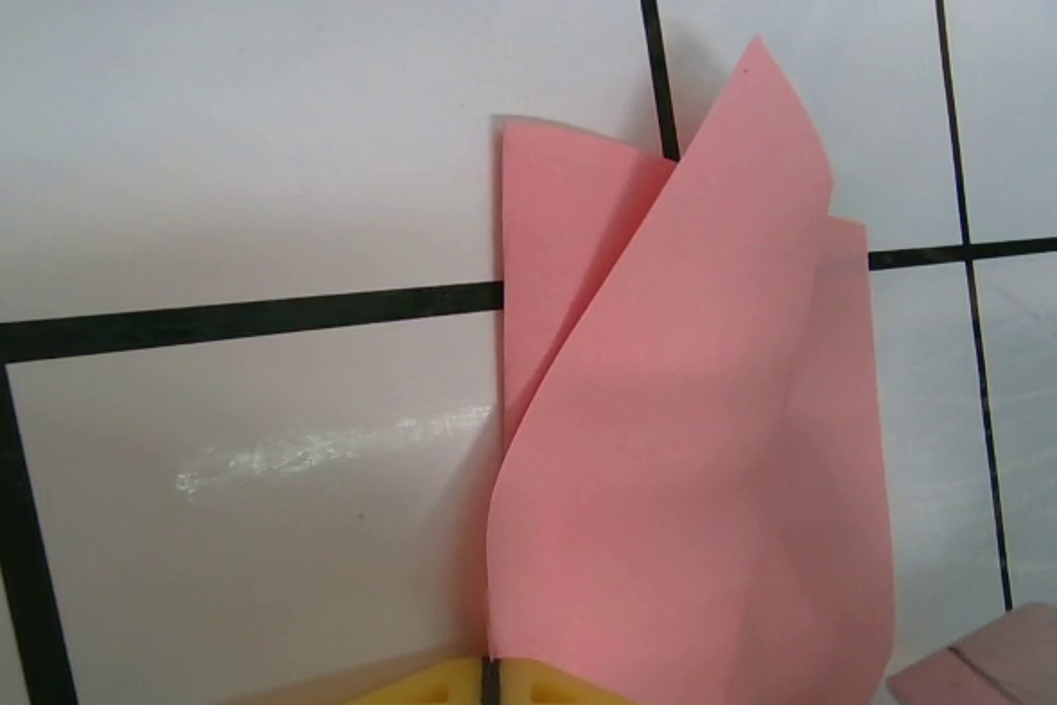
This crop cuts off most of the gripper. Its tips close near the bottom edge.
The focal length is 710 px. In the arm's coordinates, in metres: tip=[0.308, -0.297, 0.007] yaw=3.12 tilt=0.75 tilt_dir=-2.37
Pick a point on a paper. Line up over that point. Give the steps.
Paper: at (698, 467)
Spot straight below the gripper: (480, 688)
Offset right in the image ≈ 0.035 m
Offset up in the image ≈ 0.030 m
Image right, in the arm's axes = (cos(yaw), sin(yaw)) = (cos(3.12), sin(3.12)) = (-1.000, 0.022)
Image up, in the arm's axes = (-sin(yaw), cos(yaw)) = (-0.022, -1.000)
Move = offset right · image right + offset up · image up = 0.035 · (-1.000, 0.022) + 0.030 · (-0.022, -1.000) = (-0.036, -0.029) m
Target = tip + move = (0.308, -0.297) + (-0.036, -0.029) = (0.272, -0.326) m
Length of the move = √((-0.036)² + (-0.029)²) = 0.046 m
Already lined up (within 0.02 m)? 0.046 ≥ 0.02, so no
